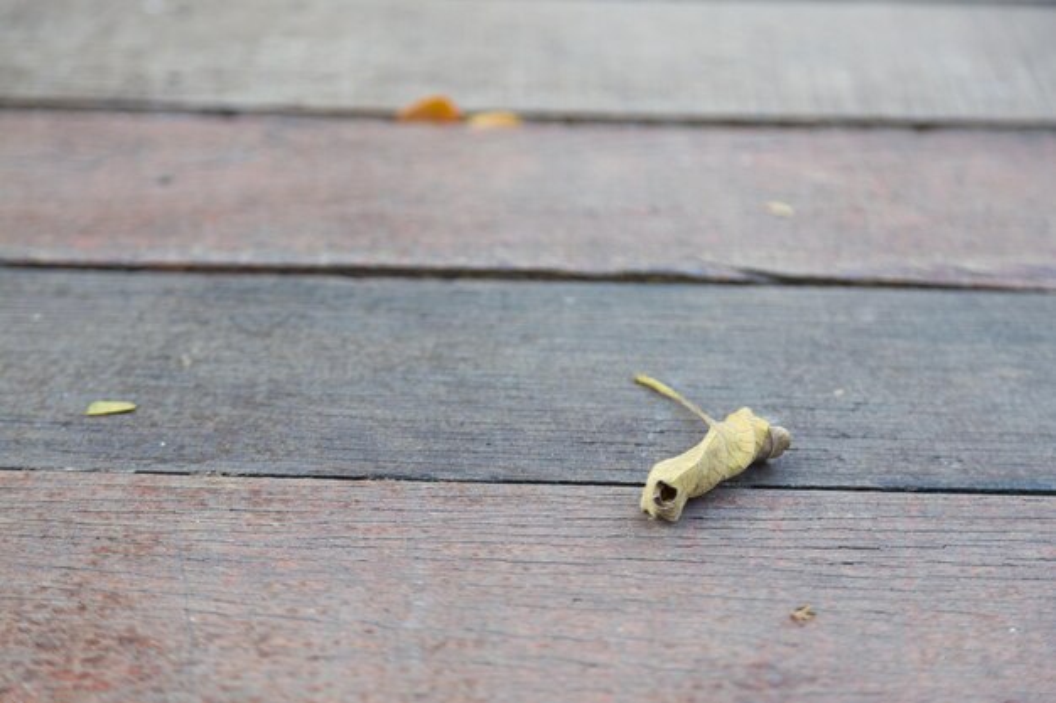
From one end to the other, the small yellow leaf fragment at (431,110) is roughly 3 cm.
